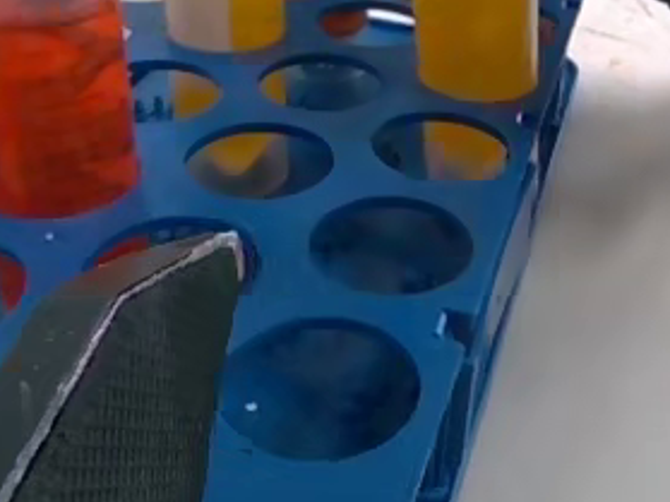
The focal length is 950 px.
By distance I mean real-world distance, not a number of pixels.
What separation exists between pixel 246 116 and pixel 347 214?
4.2cm

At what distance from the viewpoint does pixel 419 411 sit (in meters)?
0.136

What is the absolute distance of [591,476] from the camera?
18.1cm

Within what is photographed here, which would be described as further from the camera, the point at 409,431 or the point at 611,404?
the point at 611,404

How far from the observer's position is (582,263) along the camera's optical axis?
0.235 metres

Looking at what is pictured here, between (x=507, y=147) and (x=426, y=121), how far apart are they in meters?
0.022

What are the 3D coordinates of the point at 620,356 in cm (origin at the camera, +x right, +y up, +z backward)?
(6.4, -2.4, -20.8)

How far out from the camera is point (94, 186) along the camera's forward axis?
0.174m

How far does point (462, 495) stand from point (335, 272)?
0.048m

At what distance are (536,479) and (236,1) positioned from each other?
0.411ft

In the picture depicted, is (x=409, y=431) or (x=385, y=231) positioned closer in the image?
(x=409, y=431)

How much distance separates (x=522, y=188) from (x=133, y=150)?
0.246 ft

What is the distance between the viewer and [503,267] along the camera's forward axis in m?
0.177

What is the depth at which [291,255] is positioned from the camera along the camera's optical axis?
0.539ft

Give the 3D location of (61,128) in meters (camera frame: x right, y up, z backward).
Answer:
(-0.045, 0.021, -0.165)

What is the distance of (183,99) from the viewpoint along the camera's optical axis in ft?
0.730

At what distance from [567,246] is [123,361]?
0.180 metres

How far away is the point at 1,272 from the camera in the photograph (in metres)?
0.170

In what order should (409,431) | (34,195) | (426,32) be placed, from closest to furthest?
(409,431), (34,195), (426,32)

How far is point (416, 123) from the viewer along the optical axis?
0.684 ft

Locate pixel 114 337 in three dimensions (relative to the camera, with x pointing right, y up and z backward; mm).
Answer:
(-16, -6, -76)

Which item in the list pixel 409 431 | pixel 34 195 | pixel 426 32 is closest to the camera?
pixel 409 431
